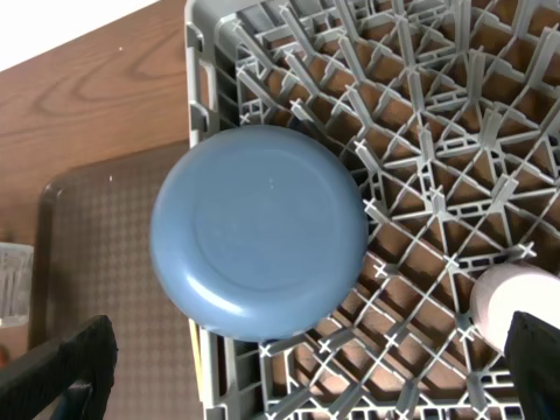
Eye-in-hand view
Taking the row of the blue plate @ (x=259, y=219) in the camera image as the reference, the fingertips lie below it.
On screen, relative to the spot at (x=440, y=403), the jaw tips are higher.
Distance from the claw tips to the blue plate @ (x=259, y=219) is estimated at 22cm.
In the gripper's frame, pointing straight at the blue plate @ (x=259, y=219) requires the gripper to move down.
